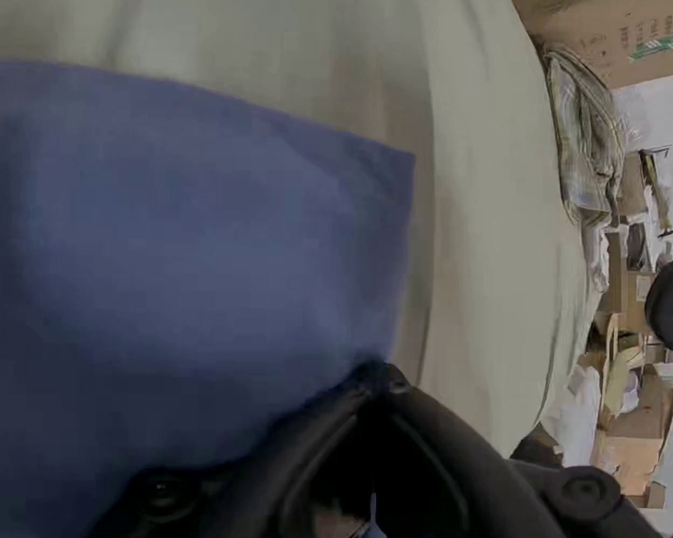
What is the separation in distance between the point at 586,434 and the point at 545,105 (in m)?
0.745

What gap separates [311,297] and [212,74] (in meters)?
0.078

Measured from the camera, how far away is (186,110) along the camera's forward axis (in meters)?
0.075

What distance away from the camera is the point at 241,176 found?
0.281 feet

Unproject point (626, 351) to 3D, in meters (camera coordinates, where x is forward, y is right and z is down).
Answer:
(1.071, 1.476, 0.482)

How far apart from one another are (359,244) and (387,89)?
74 millimetres

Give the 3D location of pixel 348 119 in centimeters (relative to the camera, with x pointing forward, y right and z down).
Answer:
(10.9, 0.4, -5.7)

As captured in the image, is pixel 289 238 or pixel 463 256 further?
pixel 463 256

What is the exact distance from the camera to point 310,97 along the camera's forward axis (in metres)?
0.099

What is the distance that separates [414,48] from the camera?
13.4 cm

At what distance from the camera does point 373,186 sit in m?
0.117

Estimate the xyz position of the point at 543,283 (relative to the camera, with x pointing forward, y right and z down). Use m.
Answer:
(0.250, 0.198, 0.017)

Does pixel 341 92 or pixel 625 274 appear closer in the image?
pixel 341 92

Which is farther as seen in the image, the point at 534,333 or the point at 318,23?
the point at 534,333

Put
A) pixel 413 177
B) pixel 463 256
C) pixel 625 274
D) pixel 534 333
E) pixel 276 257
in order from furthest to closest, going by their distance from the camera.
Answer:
1. pixel 625 274
2. pixel 534 333
3. pixel 463 256
4. pixel 413 177
5. pixel 276 257

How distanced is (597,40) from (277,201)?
78.1cm

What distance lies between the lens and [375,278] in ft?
0.385

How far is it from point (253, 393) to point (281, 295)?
0.100 feet

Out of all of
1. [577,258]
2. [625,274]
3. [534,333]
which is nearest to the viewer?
[534,333]

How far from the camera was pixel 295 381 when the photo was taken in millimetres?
91

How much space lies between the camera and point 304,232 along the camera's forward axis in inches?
3.87

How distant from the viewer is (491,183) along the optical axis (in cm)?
18.3

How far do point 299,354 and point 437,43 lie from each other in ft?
0.624
